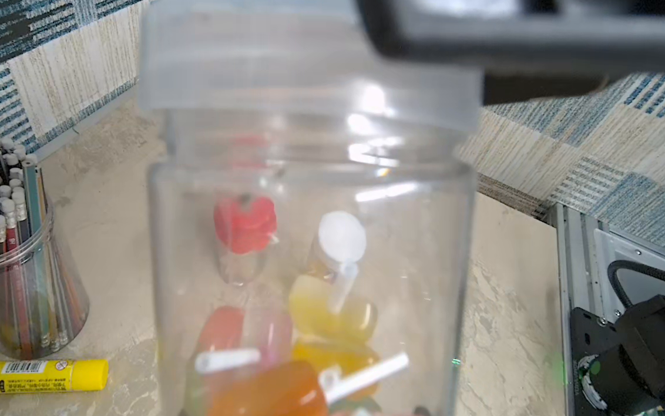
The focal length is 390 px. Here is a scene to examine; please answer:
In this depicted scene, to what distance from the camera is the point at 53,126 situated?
21.35 inches

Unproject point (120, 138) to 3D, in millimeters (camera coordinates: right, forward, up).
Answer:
(-307, 551, 93)

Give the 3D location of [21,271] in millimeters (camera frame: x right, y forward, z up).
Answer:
(-227, 274, -43)

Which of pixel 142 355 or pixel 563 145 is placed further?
pixel 563 145

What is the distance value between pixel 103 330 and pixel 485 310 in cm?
44.6

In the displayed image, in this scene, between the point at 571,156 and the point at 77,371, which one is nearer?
the point at 77,371

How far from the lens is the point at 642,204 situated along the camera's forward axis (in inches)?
25.61

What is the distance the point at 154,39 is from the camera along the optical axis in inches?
2.31

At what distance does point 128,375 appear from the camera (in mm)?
362

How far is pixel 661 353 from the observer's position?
38.9 centimetres

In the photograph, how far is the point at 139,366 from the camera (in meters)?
0.37

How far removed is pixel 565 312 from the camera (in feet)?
1.81

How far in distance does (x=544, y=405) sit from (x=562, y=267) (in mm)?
219

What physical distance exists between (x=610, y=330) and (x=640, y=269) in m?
0.08

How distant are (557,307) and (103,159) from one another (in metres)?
0.64

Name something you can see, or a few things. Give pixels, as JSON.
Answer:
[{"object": "translucent screw lid", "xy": [299, 47]}, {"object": "clear plastic jar", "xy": [311, 253]}, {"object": "candies", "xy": [269, 412]}]

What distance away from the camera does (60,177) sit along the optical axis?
0.48 metres

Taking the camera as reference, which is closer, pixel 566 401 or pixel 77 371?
pixel 77 371
